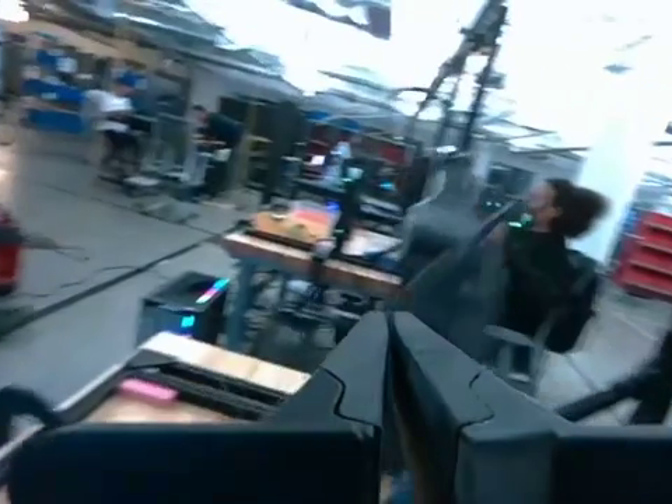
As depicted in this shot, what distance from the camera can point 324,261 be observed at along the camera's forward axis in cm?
169.8

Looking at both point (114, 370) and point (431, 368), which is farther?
point (114, 370)

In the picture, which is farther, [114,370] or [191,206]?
[191,206]

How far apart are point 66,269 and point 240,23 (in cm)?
344.5

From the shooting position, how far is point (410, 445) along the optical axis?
84mm

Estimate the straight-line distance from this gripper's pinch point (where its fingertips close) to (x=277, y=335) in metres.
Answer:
2.54

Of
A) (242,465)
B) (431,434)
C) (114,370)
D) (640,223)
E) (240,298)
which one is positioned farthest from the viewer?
(640,223)

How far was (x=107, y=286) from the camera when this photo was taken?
3.03m

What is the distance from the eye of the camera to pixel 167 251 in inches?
155.38

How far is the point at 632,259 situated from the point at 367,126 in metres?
3.34

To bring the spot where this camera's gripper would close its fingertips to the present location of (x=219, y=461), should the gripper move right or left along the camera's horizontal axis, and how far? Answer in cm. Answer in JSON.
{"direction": "left", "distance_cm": 2.2}

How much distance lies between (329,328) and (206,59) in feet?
13.06

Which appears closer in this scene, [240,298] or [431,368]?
[431,368]

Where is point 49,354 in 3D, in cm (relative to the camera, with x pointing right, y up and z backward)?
(-135.1, -48.6, -216.2)

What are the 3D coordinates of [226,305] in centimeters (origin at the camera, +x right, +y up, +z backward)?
(-48.4, -23.8, -202.0)

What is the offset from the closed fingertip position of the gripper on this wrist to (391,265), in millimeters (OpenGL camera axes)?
(210, -34, -1718)

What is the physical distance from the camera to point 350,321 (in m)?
2.77

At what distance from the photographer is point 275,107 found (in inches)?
207.70

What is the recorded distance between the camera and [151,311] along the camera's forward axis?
1747mm

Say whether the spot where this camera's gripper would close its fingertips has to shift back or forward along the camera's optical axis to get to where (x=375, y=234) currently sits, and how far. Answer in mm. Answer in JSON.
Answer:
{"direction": "forward", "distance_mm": 2111}

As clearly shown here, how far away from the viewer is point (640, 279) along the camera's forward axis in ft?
16.35

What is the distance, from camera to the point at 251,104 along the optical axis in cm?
531.7

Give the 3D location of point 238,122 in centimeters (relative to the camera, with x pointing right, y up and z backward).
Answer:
(-113.7, 151.7, -536.0)

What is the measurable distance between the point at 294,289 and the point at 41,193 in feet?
10.40

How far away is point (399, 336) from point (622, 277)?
5.90 m

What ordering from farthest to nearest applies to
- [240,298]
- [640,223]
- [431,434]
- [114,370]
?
[640,223], [240,298], [114,370], [431,434]

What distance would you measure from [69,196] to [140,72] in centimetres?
172.5
